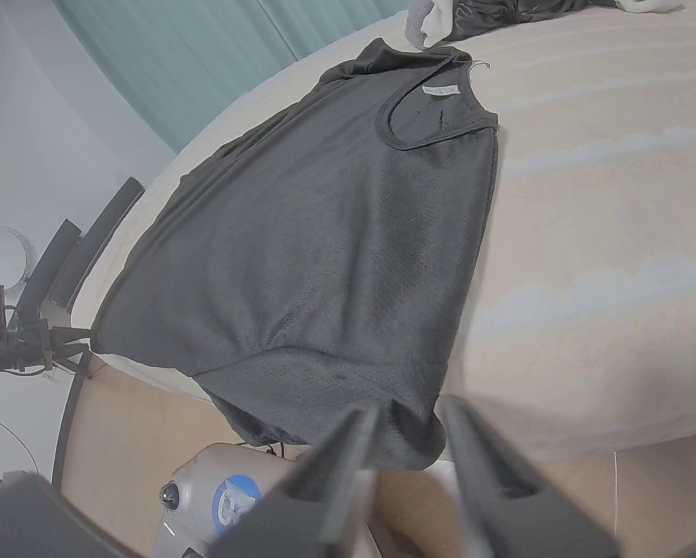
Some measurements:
pixel column 539, row 244 camera depth (cm): 9.3
sensor-to-pixel column 289, row 101 distance (cm): 49.1
viewer distance to pixel column 603, row 305 (cm): 7.0
distance pixel column 603, row 305 to pixel column 539, row 244 (cm): 3.5
depth reading for pixel column 317, row 15 (cm): 113.3
farthest of pixel column 374, row 220 and pixel column 245, row 279: pixel column 245, row 279
